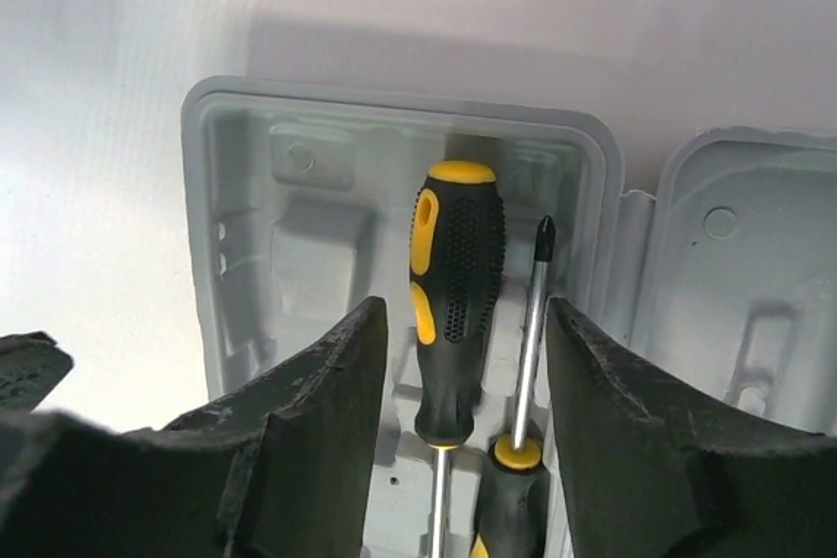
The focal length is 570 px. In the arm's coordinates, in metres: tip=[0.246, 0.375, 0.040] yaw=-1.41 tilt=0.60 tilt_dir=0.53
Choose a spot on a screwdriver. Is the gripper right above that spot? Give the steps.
Screwdriver: pixel (454, 287)
Spot straight below the gripper: (466, 305)
Error right in the picture ≈ -0.002 m
Error up in the picture ≈ 0.004 m
Picture right, in the arm's axes = (cos(yaw), sin(yaw)) = (cos(-1.41), sin(-1.41)) = (0.160, -0.987)
Picture up, in the arm's axes = (-sin(yaw), cos(yaw)) = (0.987, 0.160)
Move = error right · picture right + error up · picture up = -0.002 · (0.160, -0.987) + 0.004 · (0.987, 0.160) = (0.004, 0.003) m
Goal = tip + move = (0.246, 0.375) + (0.004, 0.003) = (0.250, 0.378) m
Length of the move = √(0.004² + 0.003²) = 0.005 m
Lined up (within 0.02 m)? 0.005 < 0.02, so yes
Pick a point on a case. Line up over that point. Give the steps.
Case: pixel (234, 185)
Spot straight below the gripper: (466, 305)
Error right in the picture ≈ -0.075 m
Error up in the picture ≈ 0.024 m
Picture right, in the arm's axes = (cos(yaw), sin(yaw)) = (cos(-1.41), sin(-1.41)) = (0.160, -0.987)
Picture up, in the arm's axes = (-sin(yaw), cos(yaw)) = (0.987, 0.160)
Move = error right · picture right + error up · picture up = -0.075 · (0.160, -0.987) + 0.024 · (0.987, 0.160) = (0.012, 0.078) m
Goal = tip + move = (0.246, 0.375) + (0.012, 0.078) = (0.258, 0.453) m
Length of the move = √(0.012² + 0.078²) = 0.079 m
Lined up before moving (within 0.02 m)? 0.079 ≥ 0.02, so no
